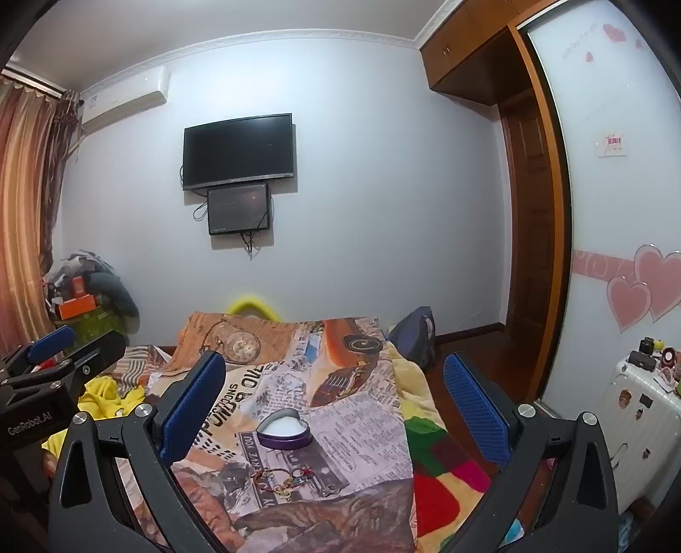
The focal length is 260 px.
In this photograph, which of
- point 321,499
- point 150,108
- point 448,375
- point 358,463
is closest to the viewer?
point 448,375

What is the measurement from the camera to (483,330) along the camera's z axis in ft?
6.670

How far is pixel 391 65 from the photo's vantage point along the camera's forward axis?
4.891 ft

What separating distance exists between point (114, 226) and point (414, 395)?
2120 millimetres

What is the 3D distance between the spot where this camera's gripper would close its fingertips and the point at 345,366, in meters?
0.715

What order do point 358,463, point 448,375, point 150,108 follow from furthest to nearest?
point 150,108 > point 358,463 > point 448,375

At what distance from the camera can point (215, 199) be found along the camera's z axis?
146.1 cm

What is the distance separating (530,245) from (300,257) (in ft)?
5.727

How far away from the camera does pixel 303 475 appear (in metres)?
0.333

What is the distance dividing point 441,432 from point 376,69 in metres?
2.174

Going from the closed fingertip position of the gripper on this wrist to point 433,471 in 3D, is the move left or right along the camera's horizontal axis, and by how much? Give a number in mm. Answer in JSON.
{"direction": "right", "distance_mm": 159}

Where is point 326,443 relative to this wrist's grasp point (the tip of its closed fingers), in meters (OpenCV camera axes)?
(-0.013, 0.263, 0.291)

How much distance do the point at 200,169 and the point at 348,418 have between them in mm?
1610

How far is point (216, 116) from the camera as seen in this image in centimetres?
141.2

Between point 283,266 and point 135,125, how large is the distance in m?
1.632

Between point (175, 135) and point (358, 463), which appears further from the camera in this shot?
point (175, 135)

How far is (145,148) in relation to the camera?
1360 millimetres

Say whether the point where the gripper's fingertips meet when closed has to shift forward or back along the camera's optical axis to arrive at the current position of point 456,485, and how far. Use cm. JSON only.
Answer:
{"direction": "forward", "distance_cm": 14.3}

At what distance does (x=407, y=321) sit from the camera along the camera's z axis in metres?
1.707

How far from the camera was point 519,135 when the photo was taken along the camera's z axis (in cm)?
146.0

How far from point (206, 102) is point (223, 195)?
767 millimetres

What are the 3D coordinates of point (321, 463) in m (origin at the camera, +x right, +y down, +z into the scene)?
(-0.018, 0.303, 0.362)

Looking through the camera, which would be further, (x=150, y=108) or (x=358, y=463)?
(x=150, y=108)

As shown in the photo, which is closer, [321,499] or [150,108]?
[321,499]

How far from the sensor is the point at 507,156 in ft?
5.447

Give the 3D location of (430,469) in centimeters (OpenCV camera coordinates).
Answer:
(15.6, 29.9, 31.8)

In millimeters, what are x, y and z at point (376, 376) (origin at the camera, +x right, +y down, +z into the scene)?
(119, 255, 668)
